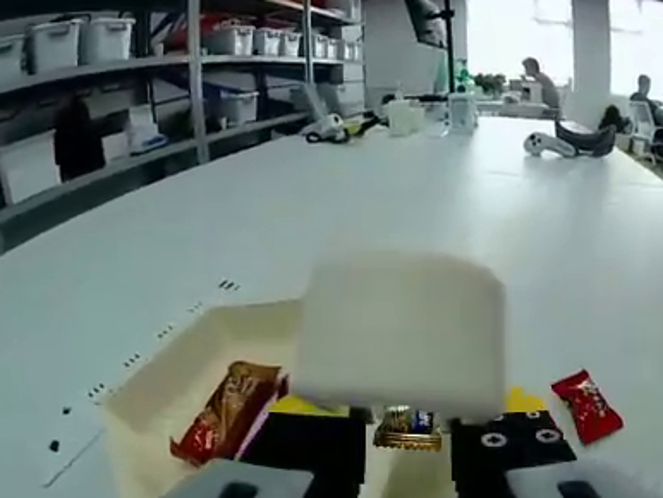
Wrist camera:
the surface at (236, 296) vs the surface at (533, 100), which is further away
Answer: the surface at (533, 100)
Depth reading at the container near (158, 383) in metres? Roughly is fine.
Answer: 0.2 metres
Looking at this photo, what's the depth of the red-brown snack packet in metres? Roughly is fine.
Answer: 0.2 metres
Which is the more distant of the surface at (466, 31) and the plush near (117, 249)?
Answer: no plush in view
